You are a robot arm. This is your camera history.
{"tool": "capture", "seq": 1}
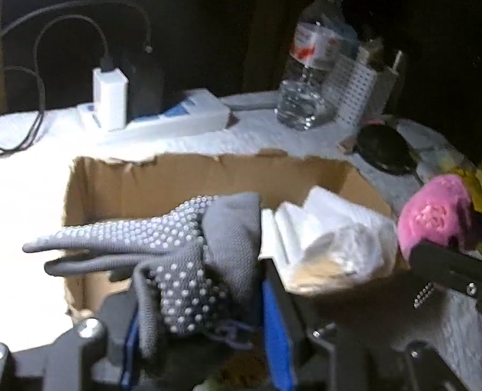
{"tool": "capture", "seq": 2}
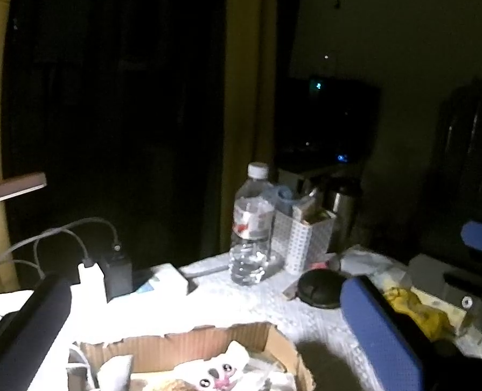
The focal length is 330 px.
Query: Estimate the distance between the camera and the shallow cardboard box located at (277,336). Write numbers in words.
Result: forty centimetres
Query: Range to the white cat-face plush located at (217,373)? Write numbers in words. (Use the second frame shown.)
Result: thirty-five centimetres
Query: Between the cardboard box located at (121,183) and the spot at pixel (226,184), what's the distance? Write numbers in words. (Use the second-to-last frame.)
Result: nine centimetres
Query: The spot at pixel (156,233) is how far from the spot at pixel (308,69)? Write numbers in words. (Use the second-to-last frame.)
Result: thirty-nine centimetres
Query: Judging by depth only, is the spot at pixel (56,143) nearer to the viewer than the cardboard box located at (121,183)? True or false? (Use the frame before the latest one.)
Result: false
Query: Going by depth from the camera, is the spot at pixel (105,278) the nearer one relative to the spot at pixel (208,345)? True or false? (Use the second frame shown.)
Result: false
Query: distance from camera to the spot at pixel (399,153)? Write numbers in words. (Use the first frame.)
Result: forty-four centimetres
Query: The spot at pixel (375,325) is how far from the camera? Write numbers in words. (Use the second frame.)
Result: nine centimetres
